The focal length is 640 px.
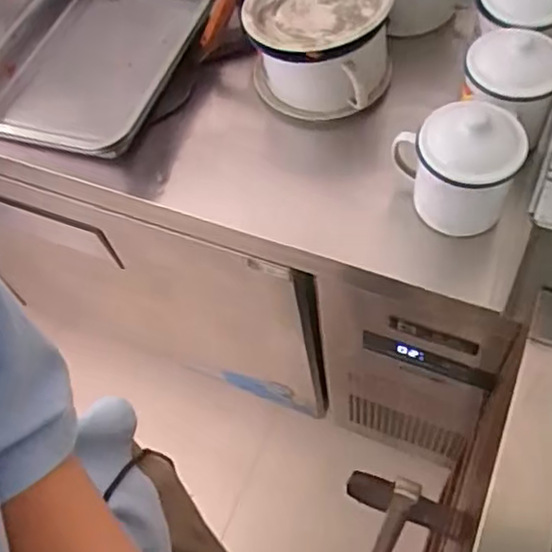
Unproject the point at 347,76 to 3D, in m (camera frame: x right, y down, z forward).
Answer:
(0.081, -0.228, 0.719)

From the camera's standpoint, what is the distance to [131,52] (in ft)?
3.304

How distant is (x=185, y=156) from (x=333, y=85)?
20.2 centimetres

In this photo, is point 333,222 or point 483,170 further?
point 333,222

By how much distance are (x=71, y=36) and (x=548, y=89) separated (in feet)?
2.465

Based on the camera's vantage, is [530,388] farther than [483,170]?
No

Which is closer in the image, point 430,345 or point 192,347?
point 430,345

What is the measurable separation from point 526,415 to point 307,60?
43.2 centimetres

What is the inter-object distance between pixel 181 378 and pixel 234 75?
2.629ft

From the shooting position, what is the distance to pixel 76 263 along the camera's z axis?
3.513 feet

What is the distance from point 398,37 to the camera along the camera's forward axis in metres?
0.851

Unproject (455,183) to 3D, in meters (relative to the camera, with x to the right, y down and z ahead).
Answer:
(0.174, -0.089, 0.610)

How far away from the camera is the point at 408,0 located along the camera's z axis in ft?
2.646

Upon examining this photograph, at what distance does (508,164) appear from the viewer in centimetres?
59.4

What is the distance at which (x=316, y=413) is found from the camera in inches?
48.03

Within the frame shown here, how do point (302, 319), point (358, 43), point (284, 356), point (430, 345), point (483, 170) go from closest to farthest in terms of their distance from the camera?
point (483, 170), point (358, 43), point (430, 345), point (302, 319), point (284, 356)

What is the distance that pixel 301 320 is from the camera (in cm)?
89.0

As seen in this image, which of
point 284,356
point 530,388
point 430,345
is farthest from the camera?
point 284,356

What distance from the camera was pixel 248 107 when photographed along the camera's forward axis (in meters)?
0.831

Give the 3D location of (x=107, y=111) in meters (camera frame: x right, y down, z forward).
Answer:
(-0.288, -0.283, 1.098)

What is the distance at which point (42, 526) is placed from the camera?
34.0 centimetres

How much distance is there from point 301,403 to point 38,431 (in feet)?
2.930

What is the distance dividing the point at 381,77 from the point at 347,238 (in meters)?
0.204
